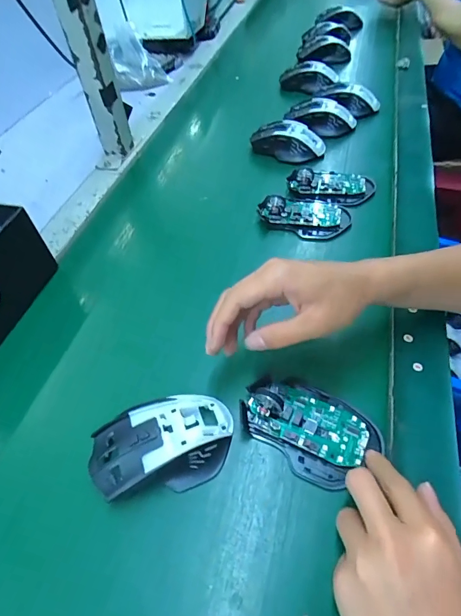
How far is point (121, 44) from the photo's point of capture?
32.51 inches

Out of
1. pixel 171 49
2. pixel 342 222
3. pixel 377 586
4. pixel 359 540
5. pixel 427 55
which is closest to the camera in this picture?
pixel 377 586

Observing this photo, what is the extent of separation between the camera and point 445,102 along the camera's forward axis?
1.05 metres

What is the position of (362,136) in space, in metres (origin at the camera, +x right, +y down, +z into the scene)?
(0.217, -0.282, 0.632)

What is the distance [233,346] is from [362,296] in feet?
0.39

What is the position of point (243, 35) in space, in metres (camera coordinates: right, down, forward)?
(0.037, -0.783, 1.109)

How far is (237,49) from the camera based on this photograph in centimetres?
108.3

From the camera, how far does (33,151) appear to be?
2.232ft

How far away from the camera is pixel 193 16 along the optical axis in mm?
892

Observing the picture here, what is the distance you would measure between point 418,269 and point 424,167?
29.5 cm

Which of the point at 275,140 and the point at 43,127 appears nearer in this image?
the point at 275,140

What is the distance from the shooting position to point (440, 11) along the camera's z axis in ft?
2.91

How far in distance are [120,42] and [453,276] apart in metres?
0.85

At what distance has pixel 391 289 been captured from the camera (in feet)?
1.05

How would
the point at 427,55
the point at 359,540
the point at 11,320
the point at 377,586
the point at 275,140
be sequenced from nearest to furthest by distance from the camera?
the point at 377,586, the point at 359,540, the point at 11,320, the point at 275,140, the point at 427,55

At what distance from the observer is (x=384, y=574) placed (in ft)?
0.70

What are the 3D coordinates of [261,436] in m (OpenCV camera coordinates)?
(0.026, 0.108, 0.324)

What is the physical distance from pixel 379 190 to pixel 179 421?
0.41 meters

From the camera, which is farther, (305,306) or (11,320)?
(11,320)

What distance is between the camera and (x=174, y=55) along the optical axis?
2.867 feet

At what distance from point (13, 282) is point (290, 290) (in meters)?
0.30

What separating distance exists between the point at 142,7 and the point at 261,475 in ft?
3.64

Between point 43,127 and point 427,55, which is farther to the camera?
point 427,55
